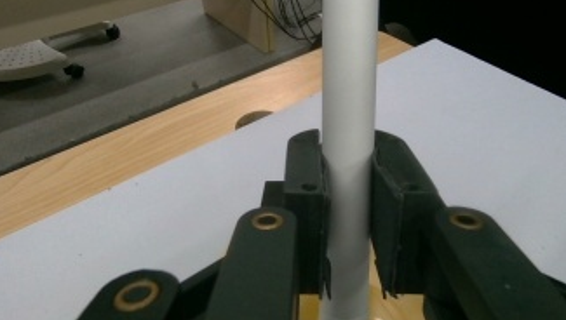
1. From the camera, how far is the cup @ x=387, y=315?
That's 214 mm.
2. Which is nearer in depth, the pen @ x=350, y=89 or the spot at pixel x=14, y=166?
The pen @ x=350, y=89 is closest.
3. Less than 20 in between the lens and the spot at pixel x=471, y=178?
Yes
